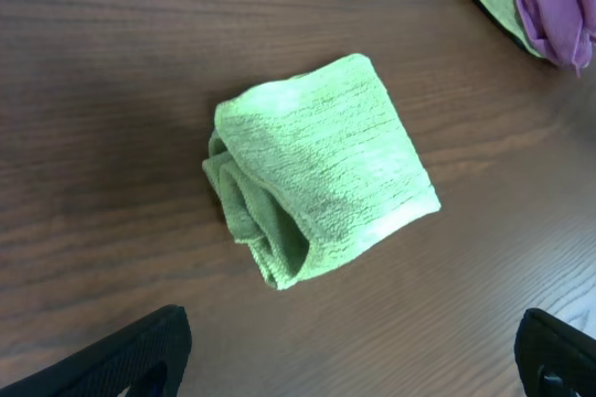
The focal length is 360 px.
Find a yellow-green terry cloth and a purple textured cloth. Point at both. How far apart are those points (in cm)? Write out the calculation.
Yellow-green terry cloth: at (316, 171), depth: about 23.3 cm
Purple textured cloth: at (565, 23), depth: about 40.3 cm
Offset in the image plane: about 32.3 cm
Depth offset = 40.3 - 23.3 = 17.0 cm
Total distance = sqrt(offset in the image plane^2 + depth offset^2) = sqrt(32.3^2 + 17.0^2) = 36.5 cm
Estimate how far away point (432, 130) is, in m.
0.344
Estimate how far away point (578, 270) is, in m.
0.382
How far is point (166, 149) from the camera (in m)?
0.233
